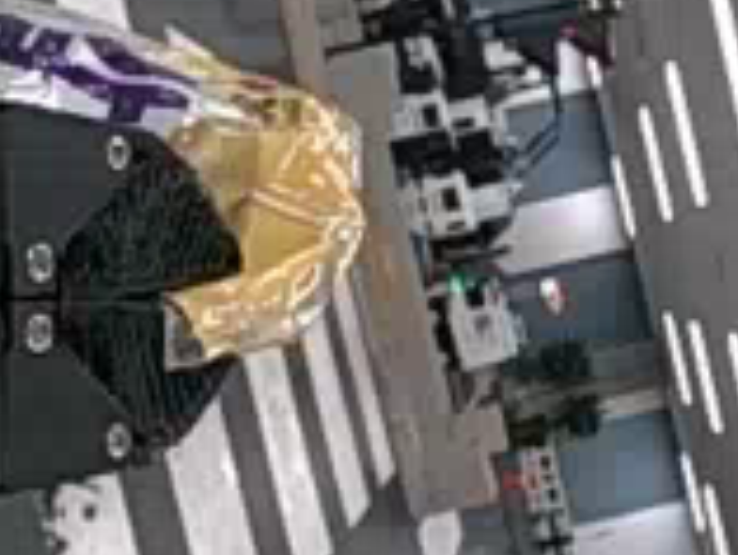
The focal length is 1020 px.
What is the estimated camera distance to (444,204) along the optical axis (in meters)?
9.250

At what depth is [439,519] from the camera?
759.8 cm

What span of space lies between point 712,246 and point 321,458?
16.015 ft

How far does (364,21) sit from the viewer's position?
714.9cm

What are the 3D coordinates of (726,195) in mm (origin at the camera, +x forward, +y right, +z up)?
(7307, 2670, 621)

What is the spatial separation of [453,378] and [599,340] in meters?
5.016

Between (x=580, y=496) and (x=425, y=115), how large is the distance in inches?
284.89

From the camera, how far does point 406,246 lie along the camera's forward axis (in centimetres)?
791.7

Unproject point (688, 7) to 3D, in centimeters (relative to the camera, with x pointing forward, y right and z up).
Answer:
(719.4, 233.5, 198.5)

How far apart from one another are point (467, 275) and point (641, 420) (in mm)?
5793

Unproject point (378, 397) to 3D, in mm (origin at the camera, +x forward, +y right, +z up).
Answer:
(6448, 87, -749)

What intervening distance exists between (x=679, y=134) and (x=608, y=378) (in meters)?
6.192

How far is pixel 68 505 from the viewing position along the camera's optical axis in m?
2.532

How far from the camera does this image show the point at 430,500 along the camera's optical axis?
6.617 meters

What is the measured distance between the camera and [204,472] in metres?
3.378

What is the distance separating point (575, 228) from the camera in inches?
560.20

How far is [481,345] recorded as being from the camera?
937.0cm
